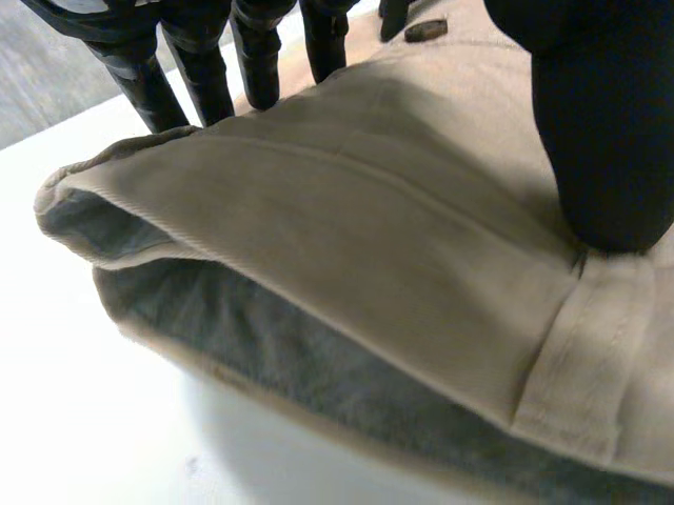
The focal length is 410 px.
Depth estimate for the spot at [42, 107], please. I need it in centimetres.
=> Around 53.5 cm
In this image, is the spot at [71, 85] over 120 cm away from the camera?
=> No
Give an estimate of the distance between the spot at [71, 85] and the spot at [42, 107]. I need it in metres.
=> Around 0.047 m
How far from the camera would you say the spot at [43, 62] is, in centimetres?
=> Around 52.2 cm
